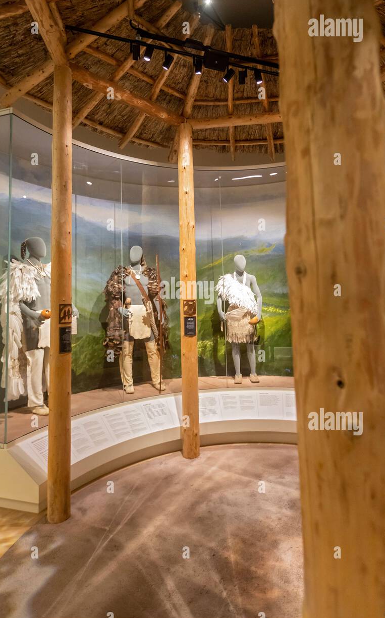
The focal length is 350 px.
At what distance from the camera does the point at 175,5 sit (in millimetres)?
3779

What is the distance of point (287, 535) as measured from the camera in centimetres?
274

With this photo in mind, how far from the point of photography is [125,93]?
13.7ft

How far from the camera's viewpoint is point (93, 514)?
306 centimetres

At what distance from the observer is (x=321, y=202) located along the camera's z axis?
3.65 ft

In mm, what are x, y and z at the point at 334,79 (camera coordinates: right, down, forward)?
(448, -722, 1123)

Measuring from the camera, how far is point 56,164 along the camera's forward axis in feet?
10.5

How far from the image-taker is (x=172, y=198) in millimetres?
5708

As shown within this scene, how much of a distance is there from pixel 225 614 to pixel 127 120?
5.41m

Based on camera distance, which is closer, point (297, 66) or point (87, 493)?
point (297, 66)

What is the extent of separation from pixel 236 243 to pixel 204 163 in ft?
4.80

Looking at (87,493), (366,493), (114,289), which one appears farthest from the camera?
(114,289)

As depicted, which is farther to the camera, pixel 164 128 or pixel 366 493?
pixel 164 128

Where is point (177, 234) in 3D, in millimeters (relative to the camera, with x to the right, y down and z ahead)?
(-244, -1230, 5794)

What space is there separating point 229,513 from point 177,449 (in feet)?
5.26

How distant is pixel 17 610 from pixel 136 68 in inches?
209

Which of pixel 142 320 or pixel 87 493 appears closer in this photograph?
pixel 87 493

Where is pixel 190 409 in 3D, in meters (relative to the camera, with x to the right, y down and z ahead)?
(-0.03, 1.30, 4.51)

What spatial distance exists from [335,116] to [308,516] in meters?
1.27

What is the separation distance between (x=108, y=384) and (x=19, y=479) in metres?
1.91

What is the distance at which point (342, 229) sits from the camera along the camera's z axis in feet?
3.54

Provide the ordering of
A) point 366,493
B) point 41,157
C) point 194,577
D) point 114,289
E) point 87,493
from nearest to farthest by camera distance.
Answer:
point 366,493
point 194,577
point 87,493
point 41,157
point 114,289

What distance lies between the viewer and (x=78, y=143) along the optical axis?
4.51m
